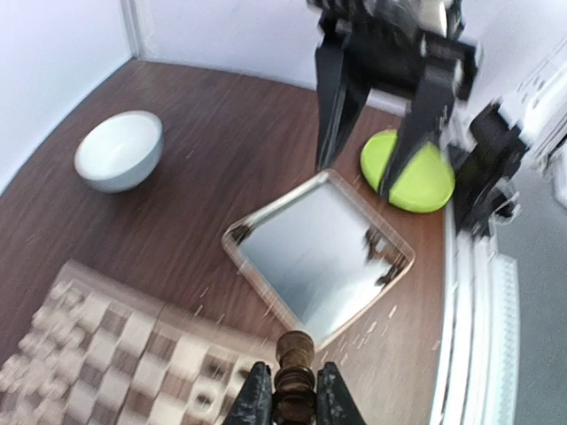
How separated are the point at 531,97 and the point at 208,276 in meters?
0.451

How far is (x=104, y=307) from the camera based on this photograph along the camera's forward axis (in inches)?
10.30

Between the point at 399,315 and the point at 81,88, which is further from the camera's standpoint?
the point at 81,88

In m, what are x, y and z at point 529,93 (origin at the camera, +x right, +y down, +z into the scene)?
(0.299, -0.161, 0.270)

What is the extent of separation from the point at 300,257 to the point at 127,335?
210 mm

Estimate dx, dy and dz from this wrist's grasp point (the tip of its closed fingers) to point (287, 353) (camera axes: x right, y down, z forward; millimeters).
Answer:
(-3, 1, 20)

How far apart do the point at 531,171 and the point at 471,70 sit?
21.55 inches

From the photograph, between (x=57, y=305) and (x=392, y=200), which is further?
(x=392, y=200)

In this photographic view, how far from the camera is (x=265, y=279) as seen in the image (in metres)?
0.325

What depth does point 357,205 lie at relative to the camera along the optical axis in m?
0.385

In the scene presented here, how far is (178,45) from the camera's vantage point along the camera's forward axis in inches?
23.53

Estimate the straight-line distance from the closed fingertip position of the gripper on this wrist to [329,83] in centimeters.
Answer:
15.1

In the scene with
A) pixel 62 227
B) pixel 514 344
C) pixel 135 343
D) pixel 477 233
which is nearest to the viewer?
pixel 135 343

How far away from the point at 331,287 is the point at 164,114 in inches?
15.44

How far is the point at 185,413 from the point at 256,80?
0.548 meters

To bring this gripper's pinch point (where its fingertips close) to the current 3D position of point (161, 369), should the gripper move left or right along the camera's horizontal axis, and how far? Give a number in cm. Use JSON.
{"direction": "left", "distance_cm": 12.4}

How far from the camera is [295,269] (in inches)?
13.19

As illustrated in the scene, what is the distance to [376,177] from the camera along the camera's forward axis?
1.356 ft

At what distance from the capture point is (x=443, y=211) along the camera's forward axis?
1.331 ft

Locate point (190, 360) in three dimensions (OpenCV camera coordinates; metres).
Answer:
(-0.095, 0.131, 0.248)

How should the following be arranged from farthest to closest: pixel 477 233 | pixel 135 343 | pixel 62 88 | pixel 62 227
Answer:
pixel 62 88 → pixel 477 233 → pixel 62 227 → pixel 135 343

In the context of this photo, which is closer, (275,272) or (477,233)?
(275,272)

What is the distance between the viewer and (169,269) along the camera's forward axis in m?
0.320

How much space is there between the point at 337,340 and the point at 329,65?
260 mm

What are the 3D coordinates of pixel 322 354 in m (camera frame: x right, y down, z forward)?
(0.032, 0.138, 0.289)

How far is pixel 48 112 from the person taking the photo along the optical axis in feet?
1.397

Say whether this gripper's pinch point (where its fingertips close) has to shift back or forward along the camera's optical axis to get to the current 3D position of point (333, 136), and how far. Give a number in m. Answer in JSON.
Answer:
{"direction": "forward", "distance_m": 0.082}
